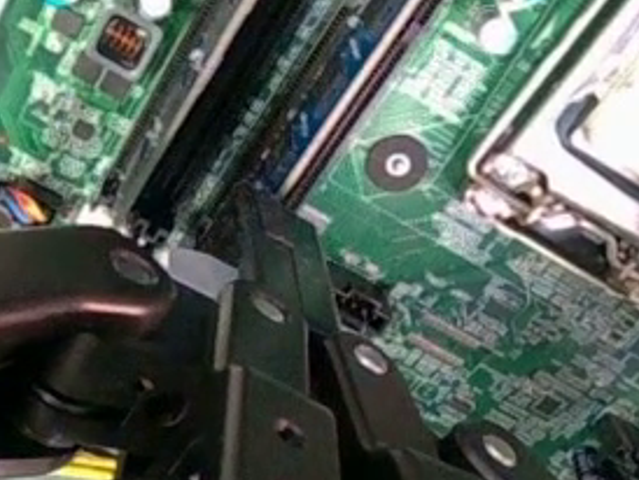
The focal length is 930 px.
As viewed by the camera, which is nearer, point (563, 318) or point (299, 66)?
point (299, 66)

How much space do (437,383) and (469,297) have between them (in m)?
0.023

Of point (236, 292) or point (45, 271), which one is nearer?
point (45, 271)

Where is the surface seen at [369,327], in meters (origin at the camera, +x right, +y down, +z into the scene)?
(0.010, 0.019, 0.204)

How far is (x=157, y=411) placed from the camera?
0.367 ft

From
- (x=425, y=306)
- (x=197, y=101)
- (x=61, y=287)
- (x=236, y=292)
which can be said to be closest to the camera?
(x=61, y=287)

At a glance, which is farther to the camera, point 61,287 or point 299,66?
point 299,66

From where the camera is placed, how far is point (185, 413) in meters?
0.106

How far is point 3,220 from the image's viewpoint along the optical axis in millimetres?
181

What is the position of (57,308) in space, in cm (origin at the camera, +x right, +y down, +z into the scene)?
(-3.0, 0.8, 10.2)

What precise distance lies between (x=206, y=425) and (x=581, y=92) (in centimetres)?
11.1

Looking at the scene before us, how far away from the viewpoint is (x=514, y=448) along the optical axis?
0.129 metres

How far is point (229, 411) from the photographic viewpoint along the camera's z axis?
0.313 ft

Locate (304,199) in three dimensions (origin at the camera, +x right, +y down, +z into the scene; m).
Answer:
(-0.003, -0.008, 0.188)

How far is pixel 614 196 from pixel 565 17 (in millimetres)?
36

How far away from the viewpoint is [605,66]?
0.579ft

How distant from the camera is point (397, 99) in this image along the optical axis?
182 millimetres

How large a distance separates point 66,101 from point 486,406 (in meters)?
0.115

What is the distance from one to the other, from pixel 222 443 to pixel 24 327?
2.6 cm

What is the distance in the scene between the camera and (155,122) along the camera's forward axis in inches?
6.53

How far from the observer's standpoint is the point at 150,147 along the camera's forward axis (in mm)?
164

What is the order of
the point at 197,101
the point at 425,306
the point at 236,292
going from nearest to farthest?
the point at 236,292
the point at 197,101
the point at 425,306

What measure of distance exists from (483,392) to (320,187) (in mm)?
64
